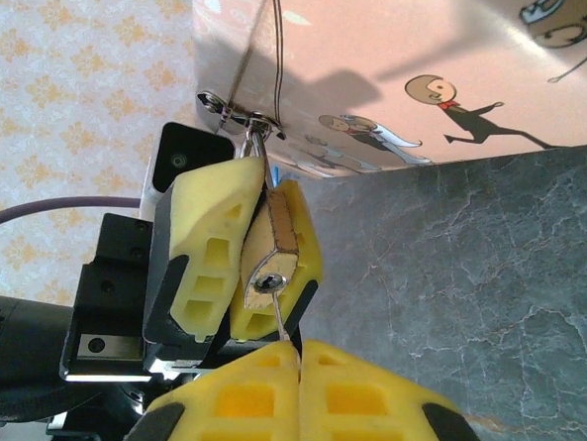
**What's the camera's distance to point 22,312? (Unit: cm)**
20.4 centimetres

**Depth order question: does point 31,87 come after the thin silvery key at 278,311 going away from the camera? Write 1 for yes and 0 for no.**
1

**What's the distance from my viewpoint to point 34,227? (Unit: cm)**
67.9 centimetres

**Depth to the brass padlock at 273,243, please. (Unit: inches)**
4.8 inches

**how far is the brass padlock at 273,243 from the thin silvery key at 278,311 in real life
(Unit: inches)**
1.2 inches

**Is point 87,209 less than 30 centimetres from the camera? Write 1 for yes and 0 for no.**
0

